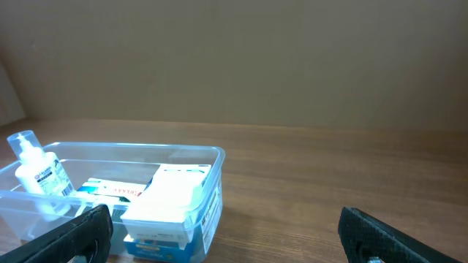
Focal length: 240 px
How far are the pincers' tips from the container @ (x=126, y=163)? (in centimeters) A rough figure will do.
35
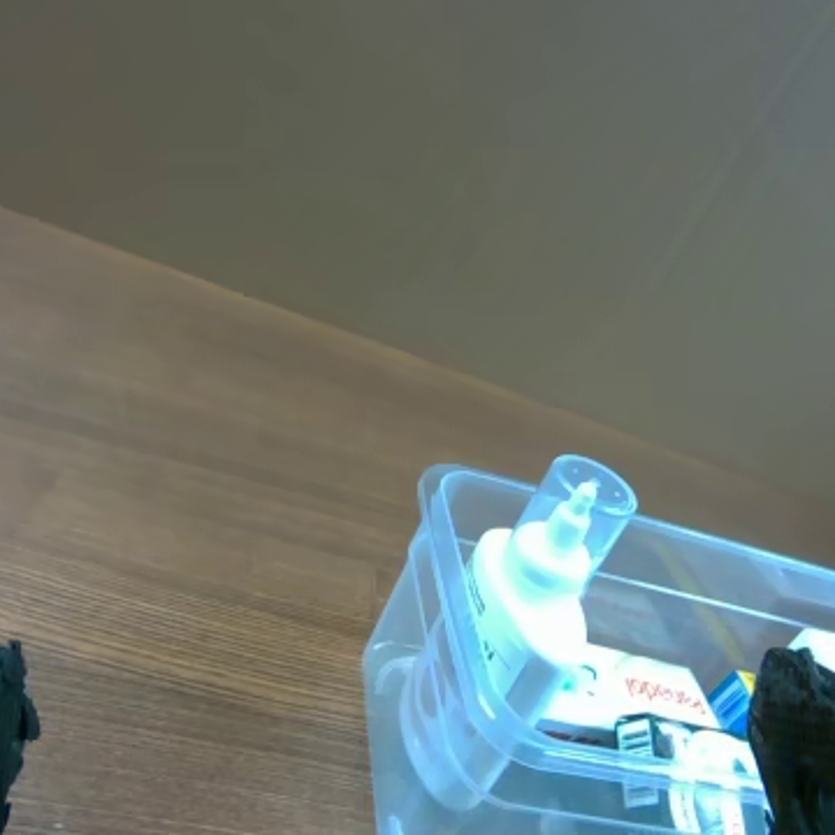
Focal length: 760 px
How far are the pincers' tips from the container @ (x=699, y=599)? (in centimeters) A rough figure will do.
32
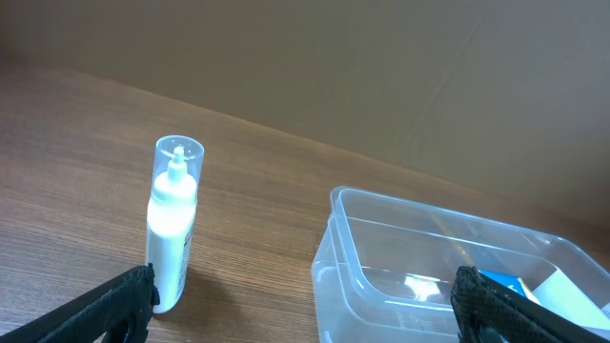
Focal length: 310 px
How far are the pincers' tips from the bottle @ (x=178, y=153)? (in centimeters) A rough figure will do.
14
